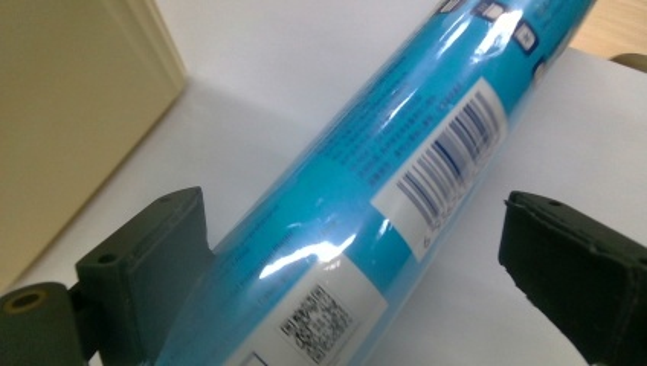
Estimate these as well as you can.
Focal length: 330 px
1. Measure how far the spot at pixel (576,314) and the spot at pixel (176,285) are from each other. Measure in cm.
about 8.8 centimeters
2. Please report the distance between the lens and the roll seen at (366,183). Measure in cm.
about 8.4 centimeters
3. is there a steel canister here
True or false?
false
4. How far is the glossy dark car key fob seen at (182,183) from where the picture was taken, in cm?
I can't tell, because I don't see any glossy dark car key fob.
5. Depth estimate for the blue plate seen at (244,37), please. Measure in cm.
I can't find the blue plate in this picture.
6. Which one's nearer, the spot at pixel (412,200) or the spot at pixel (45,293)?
the spot at pixel (45,293)
